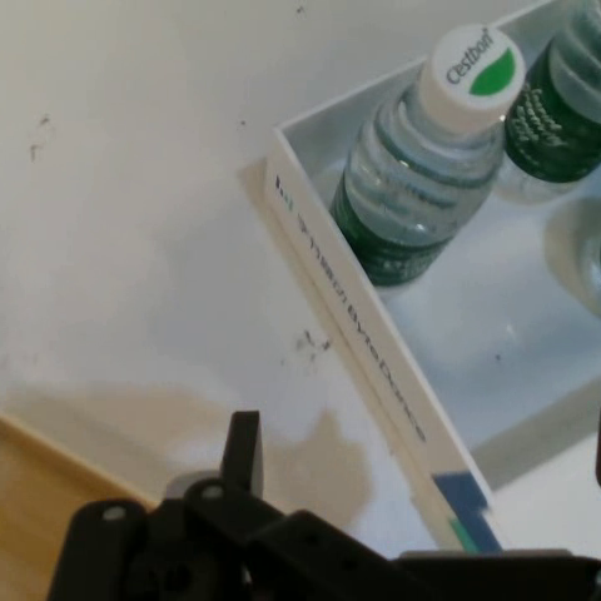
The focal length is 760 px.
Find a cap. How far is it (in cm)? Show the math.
Pixel: (475, 71)
Endpoints: (432, 54), (511, 104)
Size in the image = √((511 − 432)² + (104 − 54)²) = 93 px
Actual size ≈ 3.1 cm
Depth = focal length × actual size ÷ size in the image = 760 × 3.1 ÷ 93 = 25.3 cm
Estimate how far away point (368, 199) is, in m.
0.316
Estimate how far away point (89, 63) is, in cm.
45.4
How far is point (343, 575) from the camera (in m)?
0.098
